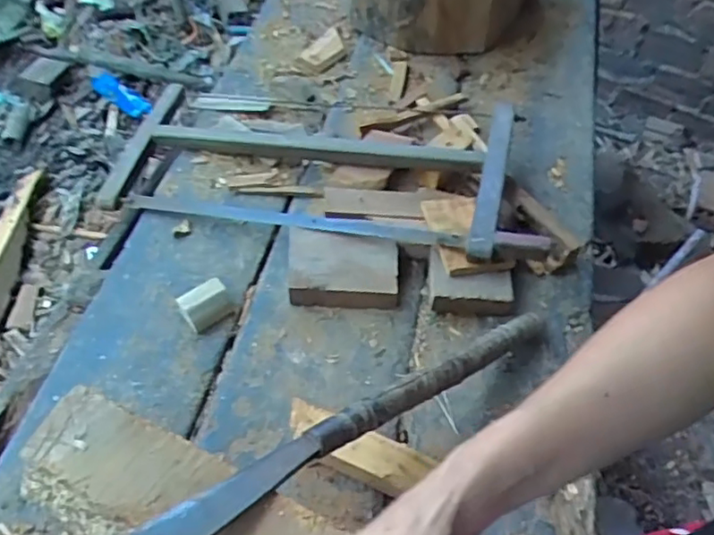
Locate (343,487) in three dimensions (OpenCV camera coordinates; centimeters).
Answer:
(-1.5, 23.8, 67.5)

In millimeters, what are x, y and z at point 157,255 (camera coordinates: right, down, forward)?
(-278, -17, 866)

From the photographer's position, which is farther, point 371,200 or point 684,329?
point 371,200

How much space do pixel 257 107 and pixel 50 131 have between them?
3.054 ft

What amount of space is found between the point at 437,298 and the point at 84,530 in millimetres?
479

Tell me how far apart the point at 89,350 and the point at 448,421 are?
44.3cm

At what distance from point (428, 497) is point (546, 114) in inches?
34.62

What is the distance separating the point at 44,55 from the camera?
1799 mm

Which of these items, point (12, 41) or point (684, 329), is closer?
point (684, 329)

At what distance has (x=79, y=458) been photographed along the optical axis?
1.692 feet

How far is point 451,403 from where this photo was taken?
745 millimetres

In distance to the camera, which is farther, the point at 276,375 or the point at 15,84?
the point at 15,84

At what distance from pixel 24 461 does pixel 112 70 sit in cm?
152.2

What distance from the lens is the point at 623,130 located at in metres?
2.112

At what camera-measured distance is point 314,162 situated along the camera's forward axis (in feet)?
3.137

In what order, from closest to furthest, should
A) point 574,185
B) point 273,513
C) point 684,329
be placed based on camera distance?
point 684,329 → point 273,513 → point 574,185

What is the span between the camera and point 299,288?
0.794 meters

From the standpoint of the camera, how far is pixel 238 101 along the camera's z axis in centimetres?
105.3

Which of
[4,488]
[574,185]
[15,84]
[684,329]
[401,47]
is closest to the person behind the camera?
[684,329]

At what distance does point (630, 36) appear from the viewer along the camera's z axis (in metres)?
1.931

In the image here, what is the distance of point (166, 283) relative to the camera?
82.8cm

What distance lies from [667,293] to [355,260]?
49.0 cm

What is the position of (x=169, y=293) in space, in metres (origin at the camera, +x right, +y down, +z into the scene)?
(-0.243, 0.034, 0.808)
